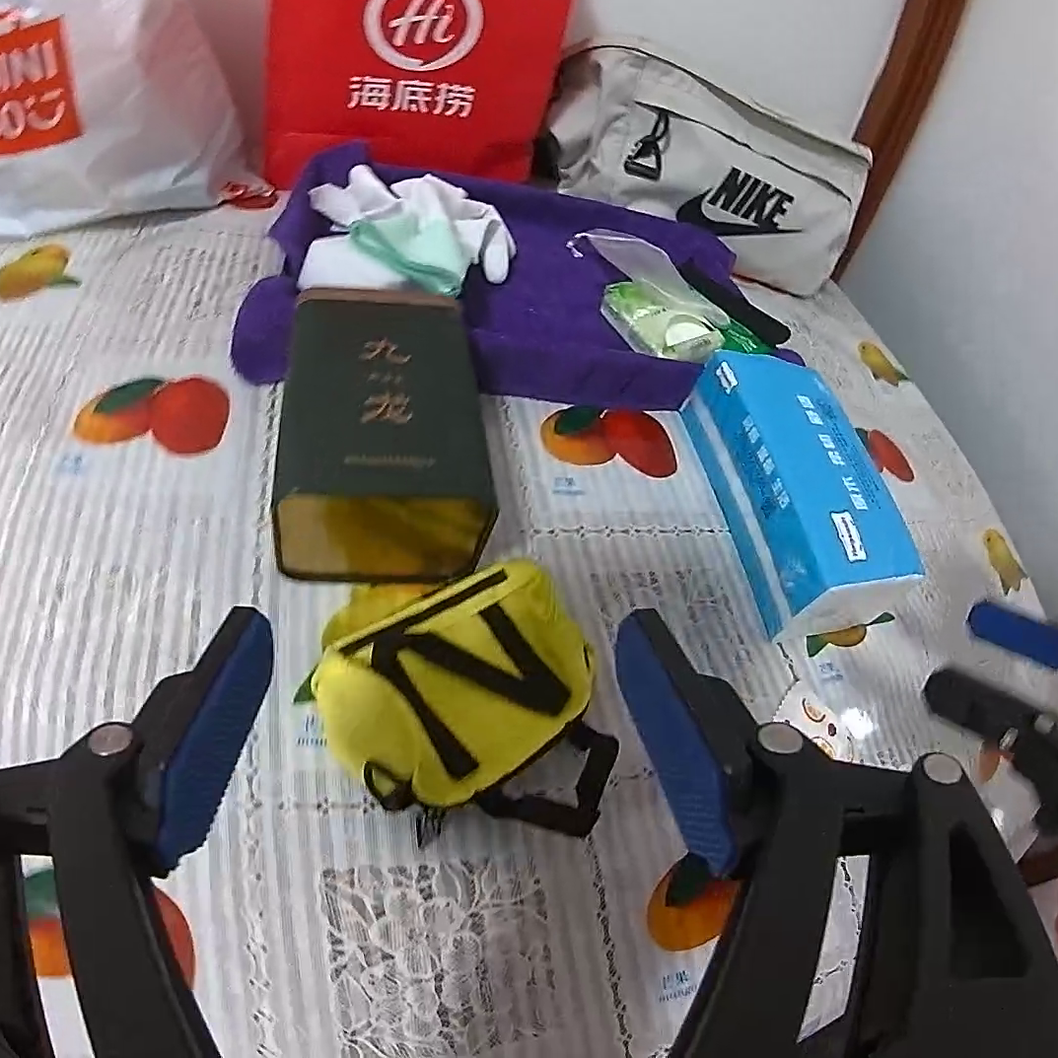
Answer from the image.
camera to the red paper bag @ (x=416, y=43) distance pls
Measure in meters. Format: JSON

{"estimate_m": 0.376}

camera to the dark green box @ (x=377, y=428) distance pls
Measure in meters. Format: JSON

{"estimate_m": 0.220}

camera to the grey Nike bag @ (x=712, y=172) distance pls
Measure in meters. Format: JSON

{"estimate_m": 0.448}

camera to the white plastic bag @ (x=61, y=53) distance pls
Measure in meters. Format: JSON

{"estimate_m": 0.249}

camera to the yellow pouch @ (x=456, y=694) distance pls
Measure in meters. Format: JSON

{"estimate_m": 0.204}

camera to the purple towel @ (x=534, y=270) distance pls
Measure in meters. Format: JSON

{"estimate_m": 0.429}

